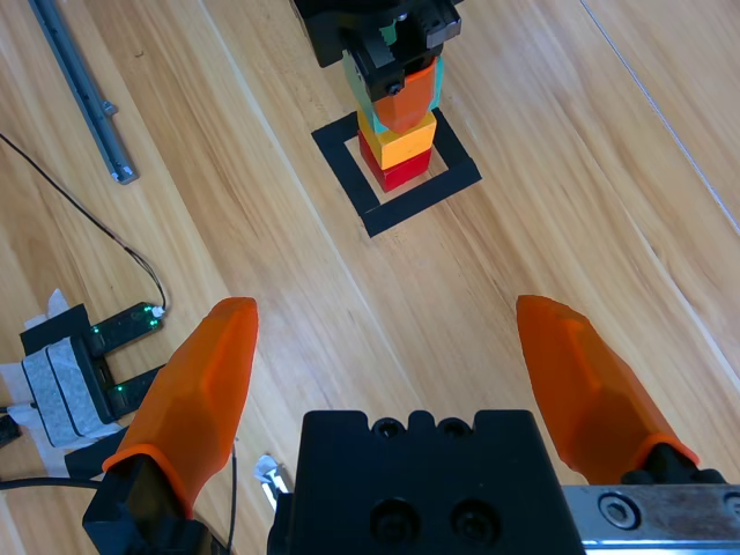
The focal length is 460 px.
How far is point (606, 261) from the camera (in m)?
0.353
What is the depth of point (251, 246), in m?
0.363
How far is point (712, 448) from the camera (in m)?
0.334
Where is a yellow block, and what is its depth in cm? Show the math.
Location: (391, 147)
Opposite edges: (365, 139), (432, 140)
Size in the image = sqrt((432 - 365)**2 + (140 - 139)**2) = 67 px
Physical size ~ 4.7 cm
Distance = focal length * physical size / size in the image = 460 * 4.7 / 67 = 32.3 cm
